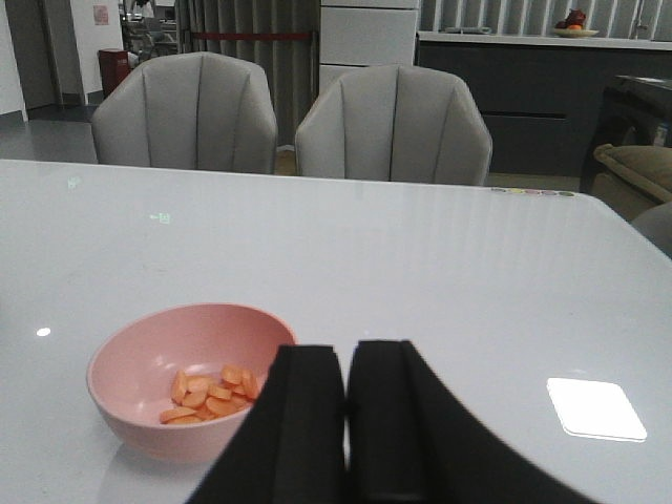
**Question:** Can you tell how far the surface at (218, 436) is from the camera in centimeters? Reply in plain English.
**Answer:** About 29.9 cm.

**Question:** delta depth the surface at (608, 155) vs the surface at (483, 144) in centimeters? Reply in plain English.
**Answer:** 35.4 cm farther.

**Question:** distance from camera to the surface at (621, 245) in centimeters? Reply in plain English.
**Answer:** 68.5 cm from the camera.

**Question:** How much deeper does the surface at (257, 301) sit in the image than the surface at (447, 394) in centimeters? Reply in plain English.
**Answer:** Around 43.4 cm, I think.

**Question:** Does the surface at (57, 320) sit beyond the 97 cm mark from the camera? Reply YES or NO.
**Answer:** NO

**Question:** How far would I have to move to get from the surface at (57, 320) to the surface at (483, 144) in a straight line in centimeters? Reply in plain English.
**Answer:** Looks like 98.5 cm.

